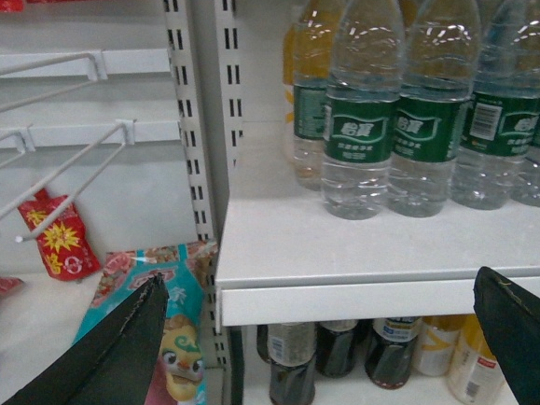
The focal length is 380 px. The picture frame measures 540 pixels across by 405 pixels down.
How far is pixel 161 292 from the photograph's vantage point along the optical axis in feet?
0.324

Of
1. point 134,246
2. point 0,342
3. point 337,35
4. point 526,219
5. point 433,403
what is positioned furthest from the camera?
point 134,246

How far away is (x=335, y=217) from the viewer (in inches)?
14.69

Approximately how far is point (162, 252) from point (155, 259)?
1.8 centimetres

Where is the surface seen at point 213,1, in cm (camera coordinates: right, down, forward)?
(-8.0, -28.3, 53.2)

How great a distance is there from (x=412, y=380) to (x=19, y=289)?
2.171 ft

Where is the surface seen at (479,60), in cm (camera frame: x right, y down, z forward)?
(18.7, -12.7, 32.6)

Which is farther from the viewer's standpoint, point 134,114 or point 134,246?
point 134,246

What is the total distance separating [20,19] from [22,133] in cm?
15.0

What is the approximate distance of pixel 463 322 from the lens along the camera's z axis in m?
0.468

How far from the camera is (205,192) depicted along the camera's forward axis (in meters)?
0.654

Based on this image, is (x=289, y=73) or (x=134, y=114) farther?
(x=134, y=114)

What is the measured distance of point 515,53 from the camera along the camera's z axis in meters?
0.307

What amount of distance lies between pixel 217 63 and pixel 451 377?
0.565 metres

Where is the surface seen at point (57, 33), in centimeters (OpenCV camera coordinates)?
(-27.8, -22.2, 50.1)

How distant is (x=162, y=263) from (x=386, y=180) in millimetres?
428

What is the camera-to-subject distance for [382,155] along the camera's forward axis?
33.4 centimetres

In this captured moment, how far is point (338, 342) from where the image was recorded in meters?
0.499

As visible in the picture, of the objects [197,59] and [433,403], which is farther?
[197,59]

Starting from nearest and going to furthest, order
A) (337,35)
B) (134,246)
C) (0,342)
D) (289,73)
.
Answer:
(337,35) → (289,73) → (0,342) → (134,246)

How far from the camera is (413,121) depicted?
1.063 ft

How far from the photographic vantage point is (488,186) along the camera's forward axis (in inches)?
14.31

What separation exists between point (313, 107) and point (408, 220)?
147 millimetres
